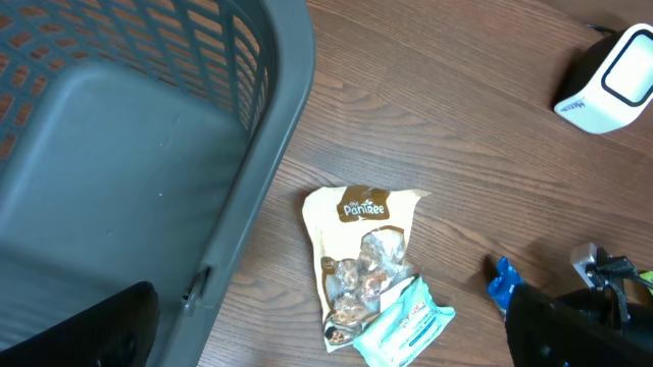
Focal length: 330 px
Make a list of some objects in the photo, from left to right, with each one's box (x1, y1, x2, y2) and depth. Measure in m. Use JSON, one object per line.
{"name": "gray plastic basket", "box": [0, 0, 315, 367], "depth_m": 0.385}
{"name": "beige snack bag", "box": [303, 186, 429, 352], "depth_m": 0.404}
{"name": "teal and white packet", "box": [354, 276, 455, 367], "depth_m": 0.411}
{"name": "white and black device", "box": [554, 23, 653, 134], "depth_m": 0.437}

